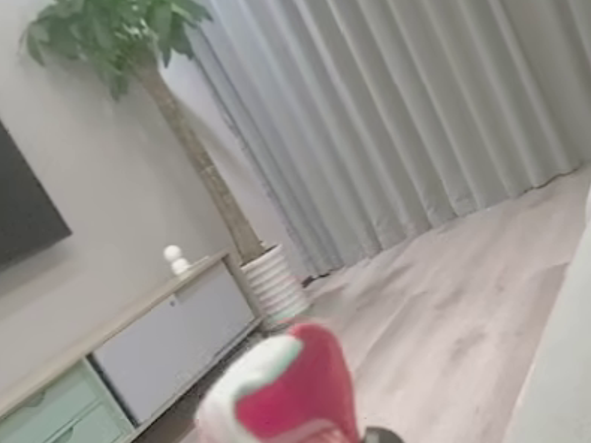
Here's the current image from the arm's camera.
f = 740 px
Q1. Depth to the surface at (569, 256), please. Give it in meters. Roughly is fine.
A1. 2.41 meters.

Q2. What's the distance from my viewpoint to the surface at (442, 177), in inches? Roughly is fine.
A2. 154 inches.

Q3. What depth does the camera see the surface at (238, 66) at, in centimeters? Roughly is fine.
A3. 425 centimeters.

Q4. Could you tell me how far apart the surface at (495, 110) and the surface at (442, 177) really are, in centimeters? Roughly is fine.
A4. 43 centimeters.

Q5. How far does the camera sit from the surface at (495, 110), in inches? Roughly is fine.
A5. 145 inches.

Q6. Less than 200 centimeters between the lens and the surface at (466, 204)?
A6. No.

